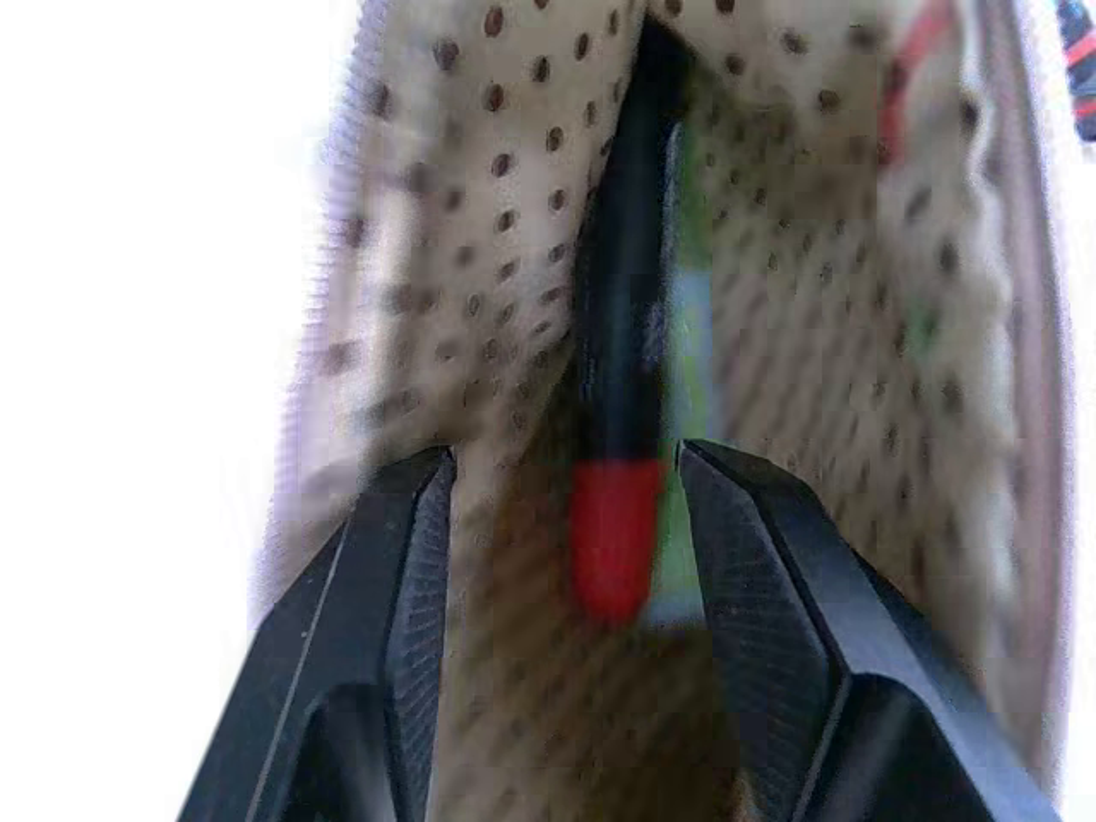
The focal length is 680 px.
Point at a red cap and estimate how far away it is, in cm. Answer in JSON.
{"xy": [613, 495], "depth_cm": 13.0}
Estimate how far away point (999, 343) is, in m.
0.071
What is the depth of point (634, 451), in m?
0.130
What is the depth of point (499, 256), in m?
0.107
